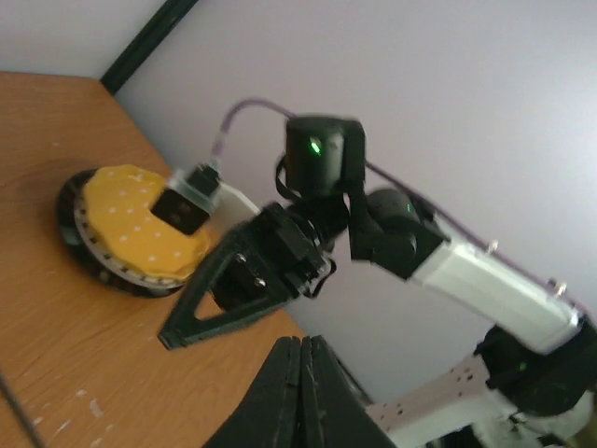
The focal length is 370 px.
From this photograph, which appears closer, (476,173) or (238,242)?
(238,242)

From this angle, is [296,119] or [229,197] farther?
[296,119]

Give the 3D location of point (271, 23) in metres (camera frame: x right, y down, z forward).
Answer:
(-0.044, -0.372, 0.670)

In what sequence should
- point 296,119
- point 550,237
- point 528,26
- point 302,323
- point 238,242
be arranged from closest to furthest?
point 238,242 < point 296,119 < point 528,26 < point 550,237 < point 302,323

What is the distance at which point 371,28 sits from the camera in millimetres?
634

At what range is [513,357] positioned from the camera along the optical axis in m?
0.41

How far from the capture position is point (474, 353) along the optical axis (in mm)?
455

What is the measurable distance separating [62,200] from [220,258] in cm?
33.7

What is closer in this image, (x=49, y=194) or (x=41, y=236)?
(x=41, y=236)

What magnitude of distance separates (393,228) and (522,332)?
0.606ft

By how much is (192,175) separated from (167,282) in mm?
277

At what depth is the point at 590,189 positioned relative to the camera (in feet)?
2.05

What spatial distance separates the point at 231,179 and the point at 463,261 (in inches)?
21.60

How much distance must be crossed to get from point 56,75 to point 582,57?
87.9 centimetres

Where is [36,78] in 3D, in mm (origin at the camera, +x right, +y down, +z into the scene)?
(-423, -239, 590)

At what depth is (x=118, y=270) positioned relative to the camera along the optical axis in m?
0.46

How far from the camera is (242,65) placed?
0.71 metres

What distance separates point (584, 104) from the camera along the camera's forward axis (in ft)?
1.94

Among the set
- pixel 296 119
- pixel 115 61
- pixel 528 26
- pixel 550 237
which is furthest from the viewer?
pixel 115 61

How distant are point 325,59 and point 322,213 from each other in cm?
45.0

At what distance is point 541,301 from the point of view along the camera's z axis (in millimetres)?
349

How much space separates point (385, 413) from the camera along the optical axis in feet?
1.63

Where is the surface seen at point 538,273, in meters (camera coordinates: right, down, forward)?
(0.468, 0.094, 0.695)
